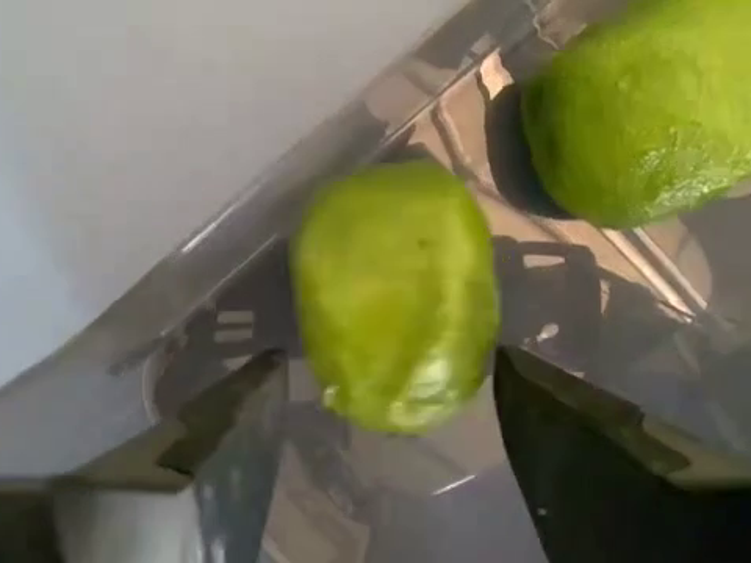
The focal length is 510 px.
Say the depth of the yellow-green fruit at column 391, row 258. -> Roughly 9.9 cm.
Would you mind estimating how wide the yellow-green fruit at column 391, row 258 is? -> Roughly 4.0 cm.
